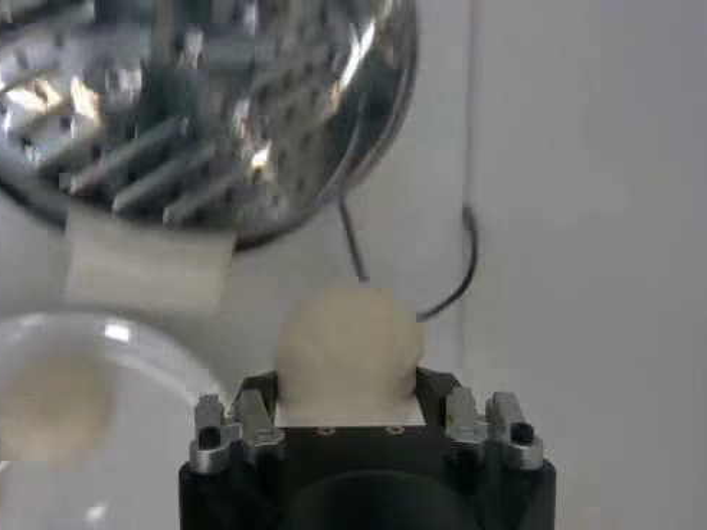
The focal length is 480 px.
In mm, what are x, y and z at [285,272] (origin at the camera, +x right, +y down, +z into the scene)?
(-70, 8, 483)

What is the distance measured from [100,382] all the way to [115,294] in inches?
7.55

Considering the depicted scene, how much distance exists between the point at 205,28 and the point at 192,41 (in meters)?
0.015

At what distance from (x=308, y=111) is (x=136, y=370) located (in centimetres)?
26.0

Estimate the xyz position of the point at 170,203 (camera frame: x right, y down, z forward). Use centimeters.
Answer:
(-11.9, -4.0, 30.4)

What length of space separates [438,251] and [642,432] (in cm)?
38.6

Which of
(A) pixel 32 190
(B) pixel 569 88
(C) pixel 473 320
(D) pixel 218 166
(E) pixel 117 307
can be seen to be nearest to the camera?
(A) pixel 32 190

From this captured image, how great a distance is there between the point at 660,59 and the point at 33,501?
1.005 meters

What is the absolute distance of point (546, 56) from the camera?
0.678 meters

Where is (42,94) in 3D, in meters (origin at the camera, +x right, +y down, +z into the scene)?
(-0.190, -0.104, 0.279)

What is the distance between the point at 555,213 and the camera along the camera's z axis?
0.644 meters

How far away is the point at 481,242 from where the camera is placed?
1.924 feet

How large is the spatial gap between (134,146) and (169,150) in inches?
0.84

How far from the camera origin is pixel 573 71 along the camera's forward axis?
0.699 metres

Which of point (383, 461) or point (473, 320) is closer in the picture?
point (383, 461)

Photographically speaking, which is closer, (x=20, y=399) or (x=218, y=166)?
(x=218, y=166)

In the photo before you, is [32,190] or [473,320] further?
[473,320]

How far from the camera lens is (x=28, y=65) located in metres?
0.277

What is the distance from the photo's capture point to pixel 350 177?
0.277 metres

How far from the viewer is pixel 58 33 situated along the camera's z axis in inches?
11.30

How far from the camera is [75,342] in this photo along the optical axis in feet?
1.234

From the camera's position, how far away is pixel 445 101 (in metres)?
0.599

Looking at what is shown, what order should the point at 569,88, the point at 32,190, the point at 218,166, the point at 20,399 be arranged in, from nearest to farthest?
the point at 32,190 → the point at 218,166 → the point at 20,399 → the point at 569,88
